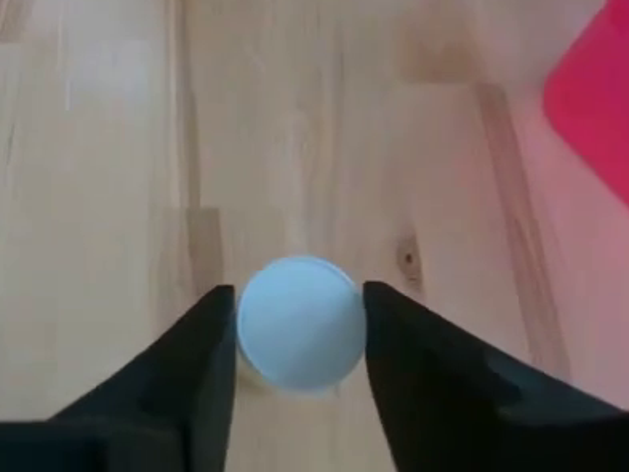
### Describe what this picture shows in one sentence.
Seen from above, a round pale blue-white object sits between two black gripper fingers over a light wooden surface, with part of a bright pink object in the upper right corner.

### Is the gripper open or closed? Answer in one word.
Open

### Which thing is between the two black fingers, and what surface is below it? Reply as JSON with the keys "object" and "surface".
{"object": "round pale blue-white object", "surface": "wooden surface"}

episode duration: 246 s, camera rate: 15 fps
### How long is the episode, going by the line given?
The episode lasts 246 seconds.

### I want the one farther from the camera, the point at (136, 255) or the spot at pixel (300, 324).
The point at (136, 255).

